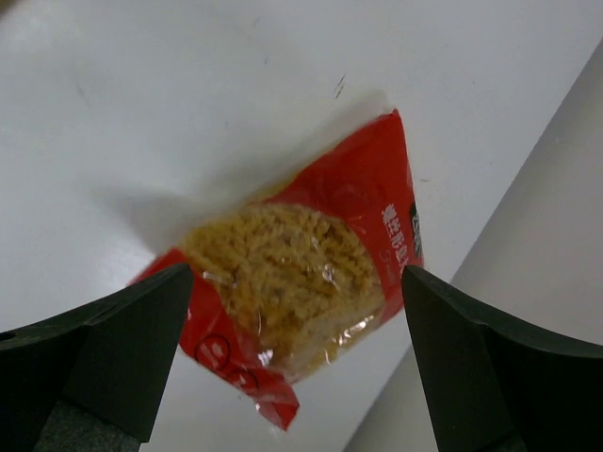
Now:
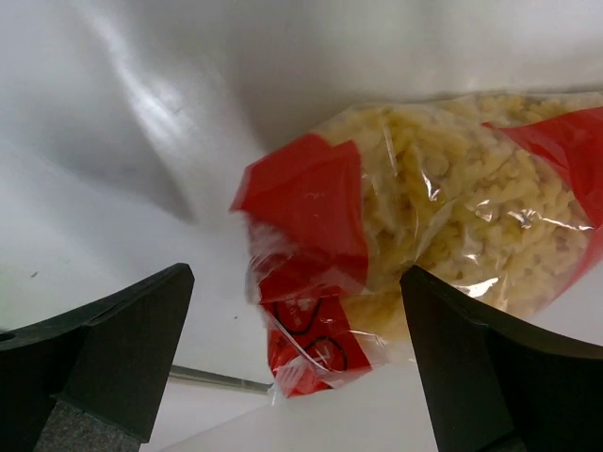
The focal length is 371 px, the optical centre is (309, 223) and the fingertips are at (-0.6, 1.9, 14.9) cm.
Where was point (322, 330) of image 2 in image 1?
[234, 366]
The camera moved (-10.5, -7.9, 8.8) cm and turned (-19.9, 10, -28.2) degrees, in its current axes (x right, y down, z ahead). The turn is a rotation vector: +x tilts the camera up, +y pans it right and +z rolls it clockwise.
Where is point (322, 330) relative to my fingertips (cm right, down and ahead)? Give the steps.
Match in image 1: (234, 366)
Lens distortion: small
With the camera's turn undone = (234, 366) rotated by (19.9, -10, 28.2) degrees = (142, 172)
Parallax in x = 142 - 322 = -180 px
Pixels from centre = 142 - 309 = -167 px
Depth = (focal length * move right - pixels from centre * move ahead) / parallax = (371 * (-10.5) - (-167) * 8.8) / (-180) = (-3895.5 - (-1469.6)) / (-180) = -2425.9 / (-180) = 13.5 cm
Right of the camera = (x - centre x) * depth / focal length = (322 - 309) * 13.5 / 371 = 0.5 cm
Down from the camera = (y - centre y) * depth / focal length = (330 - 223) * 13.5 / 371 = 3.9 cm
Offset = (right, down, depth) - fingertips = (0.5, 3.9, 13.5) - (-0.6, 1.9, 14.9) = (1.1, 2.0, -1.4) cm
Is that point where the fingertips would close? yes
